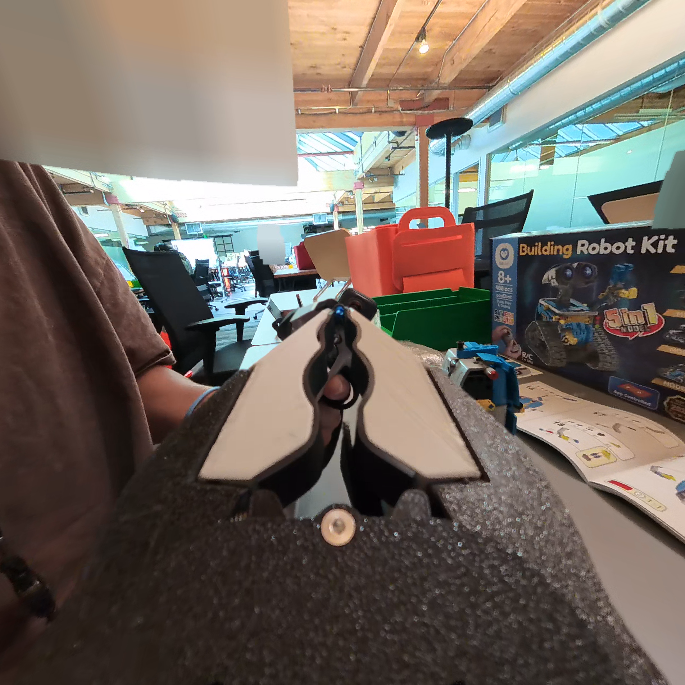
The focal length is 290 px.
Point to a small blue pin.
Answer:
(339,312)

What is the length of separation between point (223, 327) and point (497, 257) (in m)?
3.69

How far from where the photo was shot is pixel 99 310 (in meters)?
0.27

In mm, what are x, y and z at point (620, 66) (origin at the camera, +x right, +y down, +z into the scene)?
(3012, -2995, 3146)

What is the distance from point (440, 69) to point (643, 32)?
2.34 metres

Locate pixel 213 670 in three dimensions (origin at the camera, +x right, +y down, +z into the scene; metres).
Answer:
(-0.017, 0.042, 0.038)

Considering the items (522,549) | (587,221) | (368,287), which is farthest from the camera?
(587,221)

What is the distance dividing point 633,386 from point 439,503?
0.47m

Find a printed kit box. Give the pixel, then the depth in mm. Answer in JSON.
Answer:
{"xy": [594, 318], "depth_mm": 400}

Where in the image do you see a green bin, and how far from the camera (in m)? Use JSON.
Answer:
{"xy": [434, 318], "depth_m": 0.594}

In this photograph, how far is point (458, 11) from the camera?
11.016 ft

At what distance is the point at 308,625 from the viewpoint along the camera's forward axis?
0.04 meters

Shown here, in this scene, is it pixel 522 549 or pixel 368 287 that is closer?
pixel 522 549

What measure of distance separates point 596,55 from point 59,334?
17.986ft

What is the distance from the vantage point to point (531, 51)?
13.234 feet

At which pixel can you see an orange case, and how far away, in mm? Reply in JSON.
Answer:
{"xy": [415, 258], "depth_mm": 775}

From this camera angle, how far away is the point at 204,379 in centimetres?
120.2

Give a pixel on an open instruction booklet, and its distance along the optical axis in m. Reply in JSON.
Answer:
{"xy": [602, 453], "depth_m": 0.286}

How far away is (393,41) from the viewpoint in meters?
3.70

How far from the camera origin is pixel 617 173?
11.740ft

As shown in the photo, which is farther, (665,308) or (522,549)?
(665,308)

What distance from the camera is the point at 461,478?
0.06 meters
